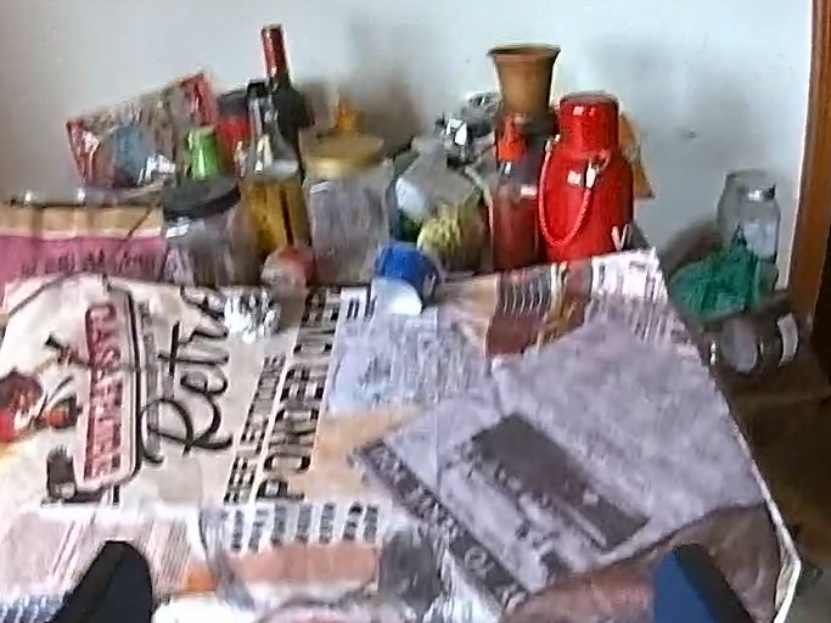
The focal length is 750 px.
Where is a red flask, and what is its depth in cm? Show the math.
Pixel: (584, 174)
Endpoints: (540, 177), (632, 177)
Apparent size = 632 - 540 = 92 px
Real size ≈ 9.7 cm
Depth = focal length · real size / apparent size = 750 · 9.7 / 92 = 79.1 cm
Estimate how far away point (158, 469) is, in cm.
62.9
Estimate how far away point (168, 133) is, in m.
1.04
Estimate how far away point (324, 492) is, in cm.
58.0
